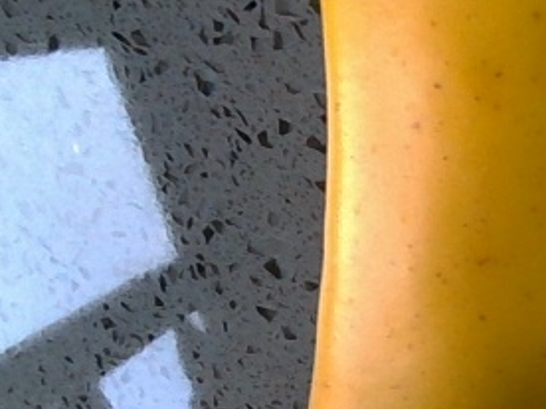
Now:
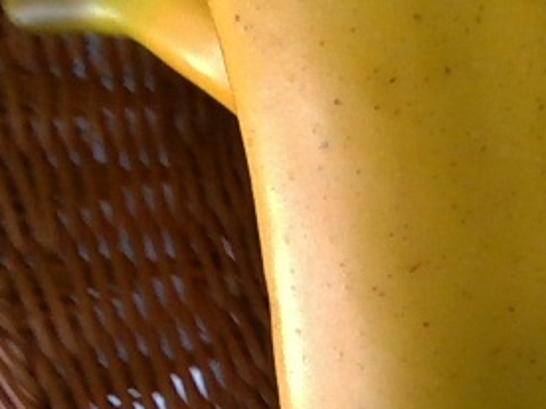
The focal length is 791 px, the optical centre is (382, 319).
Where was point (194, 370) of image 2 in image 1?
out of view
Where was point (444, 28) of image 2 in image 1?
moved
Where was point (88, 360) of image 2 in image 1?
out of view
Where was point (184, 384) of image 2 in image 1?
out of view
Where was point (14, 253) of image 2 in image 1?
out of view
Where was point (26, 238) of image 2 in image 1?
out of view
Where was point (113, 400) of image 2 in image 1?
out of view
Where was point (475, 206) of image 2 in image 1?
moved
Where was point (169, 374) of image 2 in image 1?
out of view
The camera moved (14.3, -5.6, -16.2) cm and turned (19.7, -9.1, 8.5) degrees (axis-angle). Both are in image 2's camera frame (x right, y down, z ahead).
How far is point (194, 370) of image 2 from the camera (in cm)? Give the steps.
Match in image 1: out of view, so can't triangulate
Depth by eye: about 19.3 cm
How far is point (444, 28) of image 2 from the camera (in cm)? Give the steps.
Match in image 1: it moved, so can't triangulate
Depth by eye: about 6.2 cm
